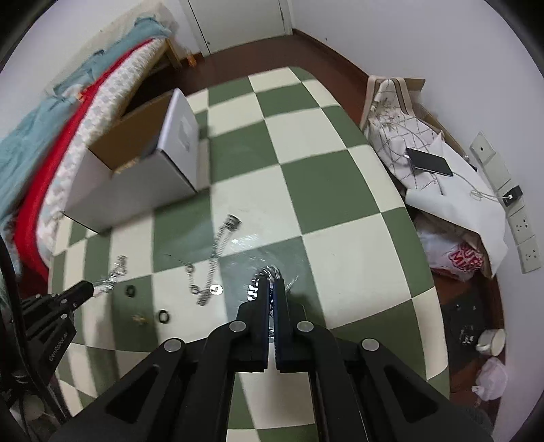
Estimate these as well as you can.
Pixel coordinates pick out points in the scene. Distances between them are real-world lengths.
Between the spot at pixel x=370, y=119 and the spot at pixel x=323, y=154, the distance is 468 millimetres.
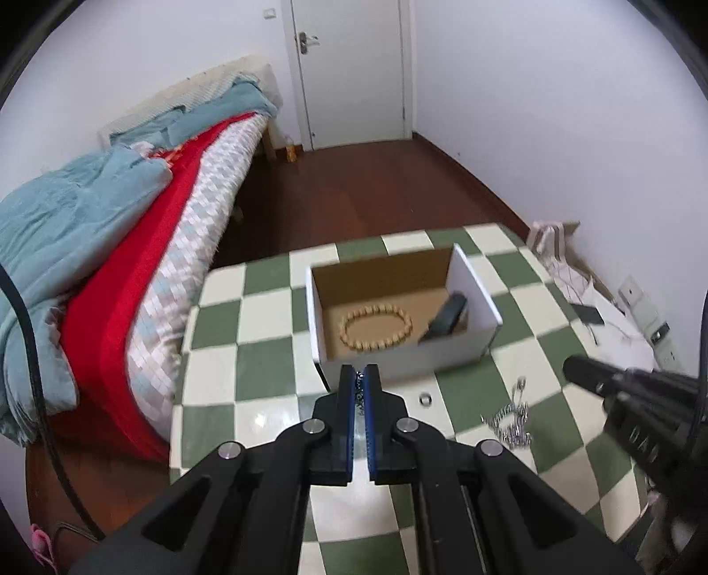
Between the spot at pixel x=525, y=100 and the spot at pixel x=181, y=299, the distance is 1385 millimetres.
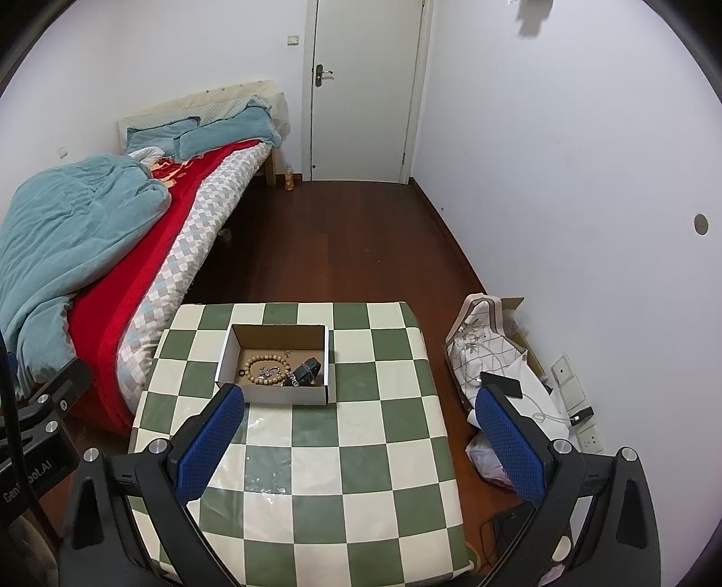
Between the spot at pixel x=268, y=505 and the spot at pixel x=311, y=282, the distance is 1106 millimetres.
